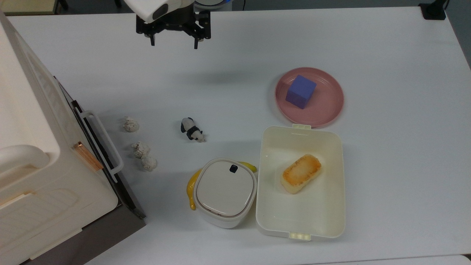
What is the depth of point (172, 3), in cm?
53.8
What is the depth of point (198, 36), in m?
0.689
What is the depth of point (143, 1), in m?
0.522
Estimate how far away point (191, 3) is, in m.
0.589
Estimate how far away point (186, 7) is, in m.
0.582
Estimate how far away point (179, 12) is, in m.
0.583
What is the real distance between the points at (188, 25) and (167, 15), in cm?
7.5
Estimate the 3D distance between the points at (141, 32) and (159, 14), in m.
0.148
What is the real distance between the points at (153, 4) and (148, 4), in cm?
0.9
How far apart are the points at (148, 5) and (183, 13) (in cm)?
8.2
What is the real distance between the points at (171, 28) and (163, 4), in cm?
13.7
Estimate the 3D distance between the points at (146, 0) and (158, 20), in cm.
11.8
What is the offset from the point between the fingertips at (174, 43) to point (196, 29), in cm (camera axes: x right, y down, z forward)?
5.3, -2.0, -3.4
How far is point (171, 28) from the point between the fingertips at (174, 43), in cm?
7.0
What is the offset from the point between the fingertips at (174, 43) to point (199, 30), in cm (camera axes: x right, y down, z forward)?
6.0, -1.7, -3.8
